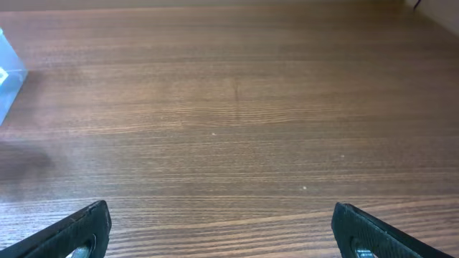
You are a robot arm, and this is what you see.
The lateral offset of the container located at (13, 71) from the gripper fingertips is 315mm left.
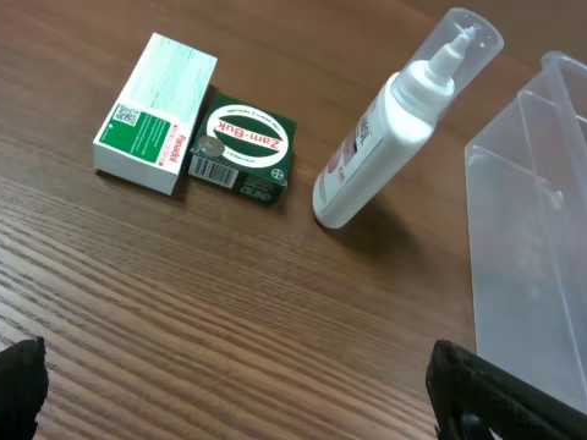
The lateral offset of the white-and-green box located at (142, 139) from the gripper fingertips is 56mm left.
